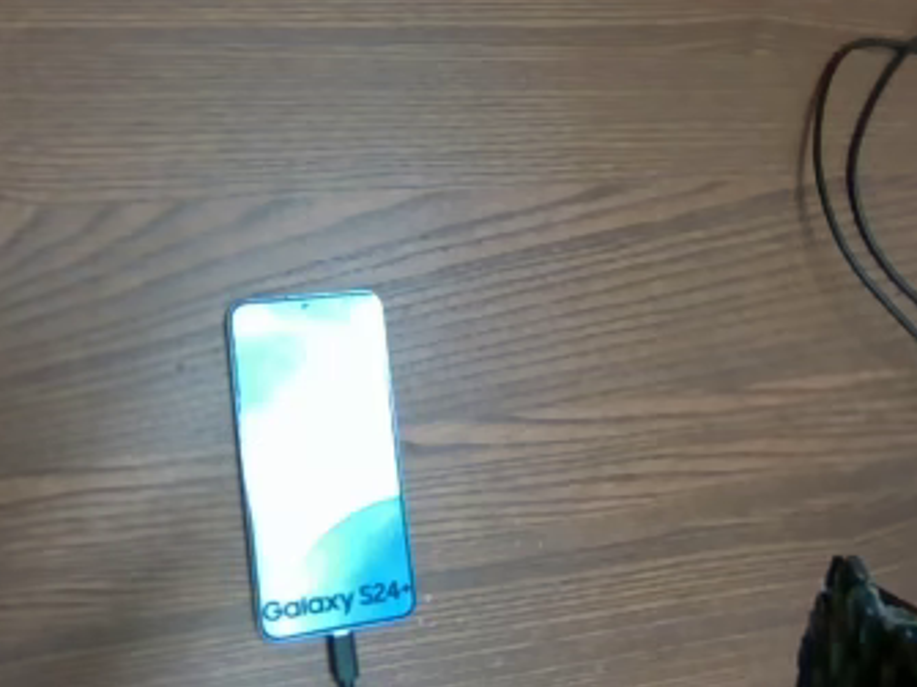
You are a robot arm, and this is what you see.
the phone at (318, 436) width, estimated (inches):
3
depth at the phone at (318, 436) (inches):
17
